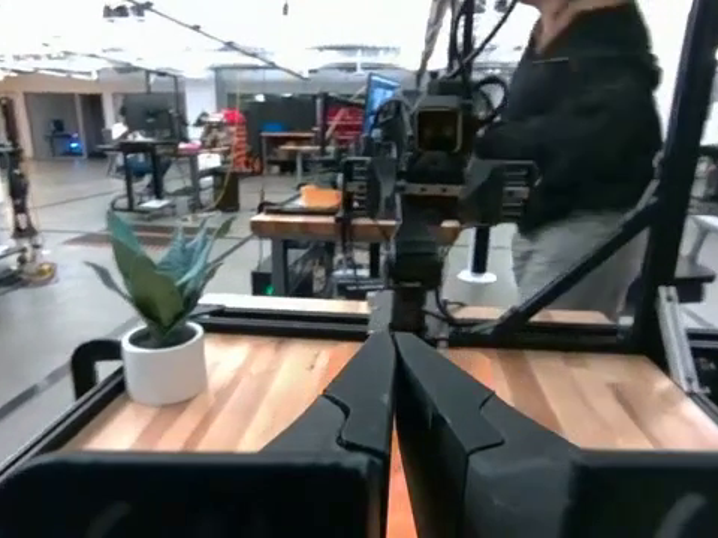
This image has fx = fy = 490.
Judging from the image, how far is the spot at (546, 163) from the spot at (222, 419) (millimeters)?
The distance is about 731 millimeters.

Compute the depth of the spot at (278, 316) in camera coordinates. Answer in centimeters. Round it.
About 88 centimeters.

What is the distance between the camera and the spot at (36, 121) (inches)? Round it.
210 inches from the camera.

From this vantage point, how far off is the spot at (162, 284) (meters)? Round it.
About 0.56 meters from the camera.

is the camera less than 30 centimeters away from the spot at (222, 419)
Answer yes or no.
No

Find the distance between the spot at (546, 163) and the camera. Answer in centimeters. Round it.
I'd estimate 92 centimeters.

